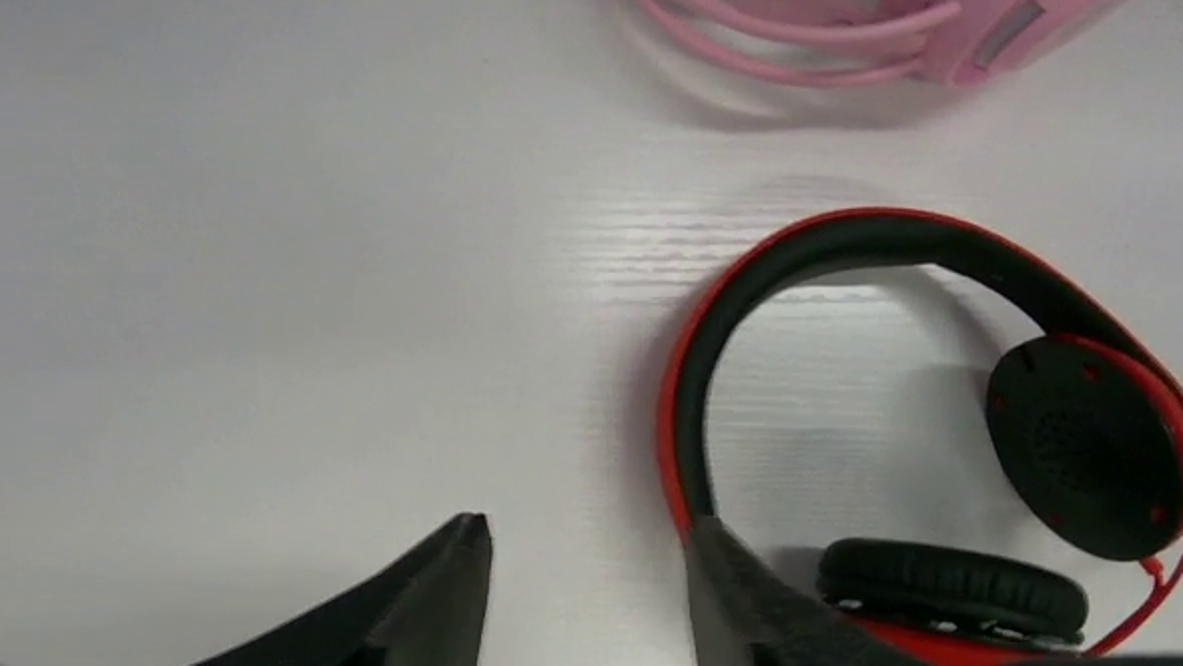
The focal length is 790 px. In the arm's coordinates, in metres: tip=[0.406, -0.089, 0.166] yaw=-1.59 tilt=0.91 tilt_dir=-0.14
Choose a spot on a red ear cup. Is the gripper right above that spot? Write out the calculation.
Red ear cup: pixel (1097, 442)
Going straight down, the gripper lands at: (541, 492)
Gap right in the picture ~ 0.190 m
Gap up in the picture ~ 0.018 m
Picture right, in the arm's axes = (cos(yaw), sin(yaw)) = (cos(-1.59), sin(-1.59)) = (-0.019, -1.000)
Picture up, in the arm's axes = (-sin(yaw), cos(yaw)) = (1.000, -0.019)
Move = gap right * picture right + gap up * picture up = 0.190 * (-0.019, -1.000) + 0.018 * (1.000, -0.019) = (0.014, -0.190) m
Goal = tip + move = (0.406, -0.089) + (0.014, -0.190) = (0.420, -0.279) m
Distance to move = sqrt(0.014**2 + (-0.190)**2) = 0.191 m
Lined up (within 0.02 m)? 0.191 >= 0.02, so no
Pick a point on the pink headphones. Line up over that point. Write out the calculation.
Pink headphones: pixel (967, 17)
Going straight down, the gripper lands at: (541, 492)
Gap right in the picture ~ 0.131 m
Gap up in the picture ~ 0.153 m
Picture right, in the arm's axes = (cos(yaw), sin(yaw)) = (cos(-1.59), sin(-1.59)) = (-0.019, -1.000)
Picture up, in the arm's axes = (-sin(yaw), cos(yaw)) = (1.000, -0.019)
Move = gap right * picture right + gap up * picture up = 0.131 * (-0.019, -1.000) + 0.153 * (1.000, -0.019) = (0.151, -0.134) m
Goal = tip + move = (0.406, -0.089) + (0.151, -0.134) = (0.557, -0.223) m
Distance to move = sqrt(0.151**2 + (-0.134)**2) = 0.202 m
Lined up already (within 0.02 m)? 0.202 >= 0.02, so no
